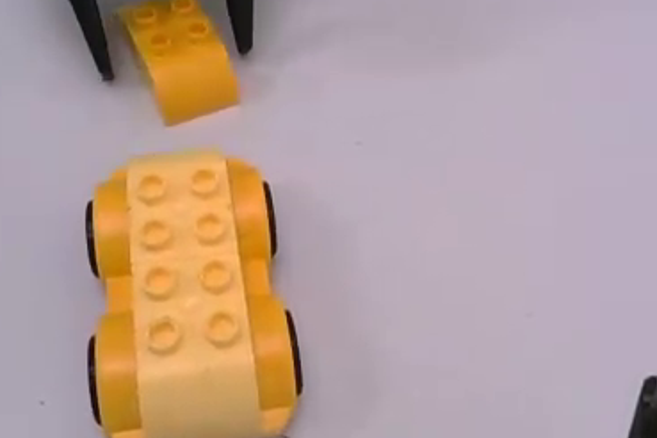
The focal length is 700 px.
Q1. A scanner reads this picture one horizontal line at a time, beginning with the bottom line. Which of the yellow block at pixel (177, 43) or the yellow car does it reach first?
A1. the yellow car

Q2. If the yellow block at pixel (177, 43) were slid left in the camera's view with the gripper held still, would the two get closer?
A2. no

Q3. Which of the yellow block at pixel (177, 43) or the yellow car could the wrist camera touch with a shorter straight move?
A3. the yellow car

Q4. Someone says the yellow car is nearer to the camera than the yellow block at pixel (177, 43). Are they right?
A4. yes

